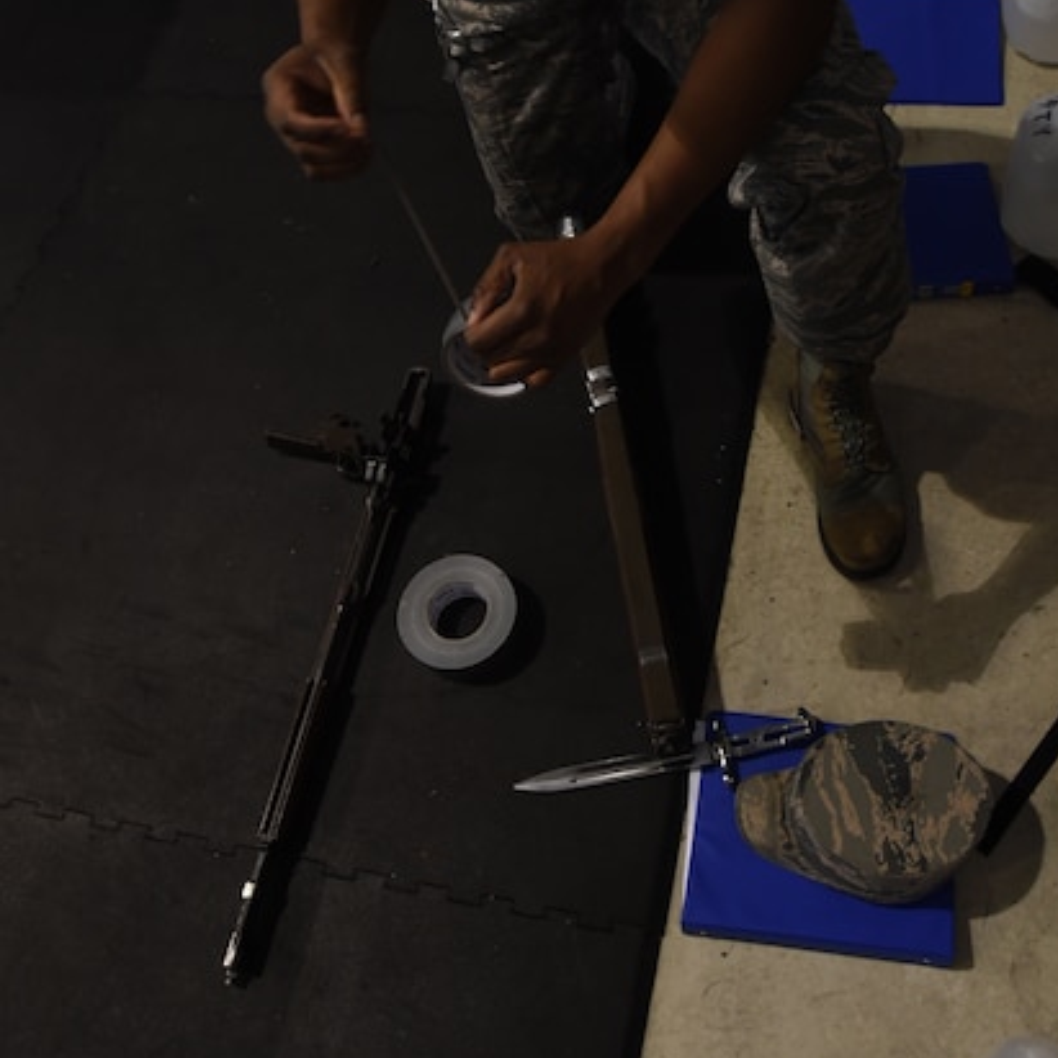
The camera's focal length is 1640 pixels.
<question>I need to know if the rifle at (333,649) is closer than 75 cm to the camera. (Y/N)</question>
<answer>N</answer>
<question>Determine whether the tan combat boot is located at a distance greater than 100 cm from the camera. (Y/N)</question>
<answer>Y</answer>
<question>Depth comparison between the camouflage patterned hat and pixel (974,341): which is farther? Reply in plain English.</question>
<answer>Of the camouflage patterned hat and pixel (974,341), the one farther from the camera is pixel (974,341).</answer>
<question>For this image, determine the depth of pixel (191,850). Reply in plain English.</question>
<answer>Relative to the camera, pixel (191,850) sits at a depth of 162 cm.</answer>
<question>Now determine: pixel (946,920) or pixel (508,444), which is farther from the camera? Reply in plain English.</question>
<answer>Of the pair pixel (946,920) and pixel (508,444), the one farther out is pixel (508,444).</answer>
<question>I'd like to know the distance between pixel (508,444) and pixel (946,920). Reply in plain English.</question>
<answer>Measured in 3D, the distance from pixel (508,444) to pixel (946,920) is 70 cm.</answer>
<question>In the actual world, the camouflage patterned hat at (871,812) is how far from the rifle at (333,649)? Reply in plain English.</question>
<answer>The distance from the camouflage patterned hat at (871,812) to the rifle at (333,649) is 58 cm.</answer>
